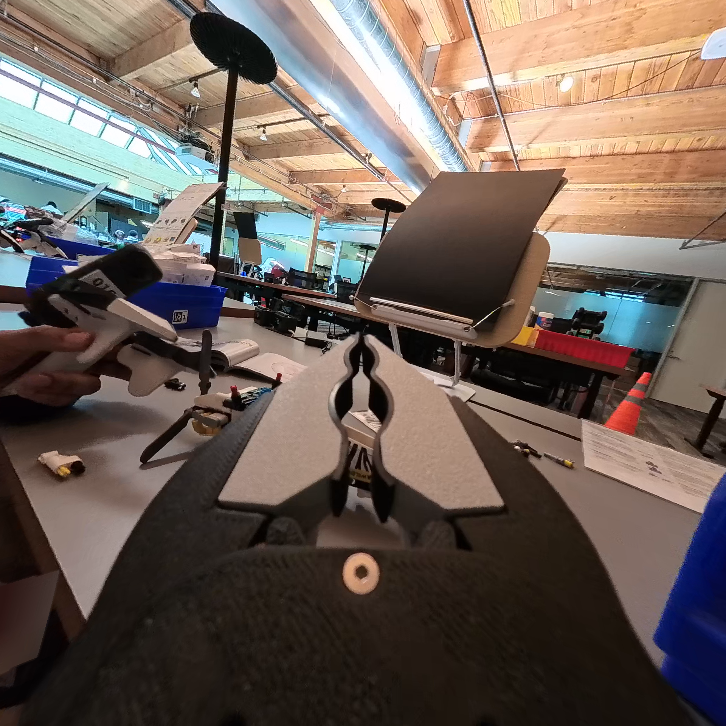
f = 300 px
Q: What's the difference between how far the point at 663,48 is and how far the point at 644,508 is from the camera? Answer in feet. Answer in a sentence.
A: Seen from the camera, the point at 663,48 lies further off than the point at 644,508 by about 6.4 ft.
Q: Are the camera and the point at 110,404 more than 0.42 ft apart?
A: Yes.
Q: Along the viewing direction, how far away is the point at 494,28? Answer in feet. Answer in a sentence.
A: From the viewpoint of this photo, the point at 494,28 is 9.2 ft away.
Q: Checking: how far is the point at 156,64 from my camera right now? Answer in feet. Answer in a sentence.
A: In camera coordinates, the point at 156,64 has a depth of 12.9 ft.
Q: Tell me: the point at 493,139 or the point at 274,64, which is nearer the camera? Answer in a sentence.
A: Between the point at 493,139 and the point at 274,64, the one that comes first in depth is the point at 274,64.
